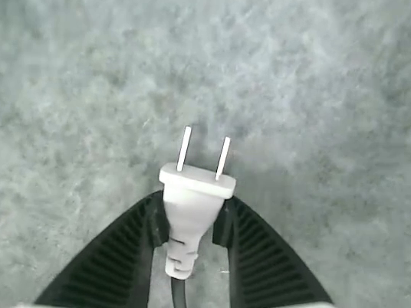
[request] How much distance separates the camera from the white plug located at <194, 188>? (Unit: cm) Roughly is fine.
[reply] 11 cm
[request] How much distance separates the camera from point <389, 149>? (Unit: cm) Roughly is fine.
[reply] 12 cm
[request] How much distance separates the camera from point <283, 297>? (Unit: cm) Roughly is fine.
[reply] 8 cm
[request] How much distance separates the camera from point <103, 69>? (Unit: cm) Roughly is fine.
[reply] 11 cm
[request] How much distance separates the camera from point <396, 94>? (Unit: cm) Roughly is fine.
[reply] 11 cm
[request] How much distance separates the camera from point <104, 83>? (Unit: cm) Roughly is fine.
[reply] 11 cm
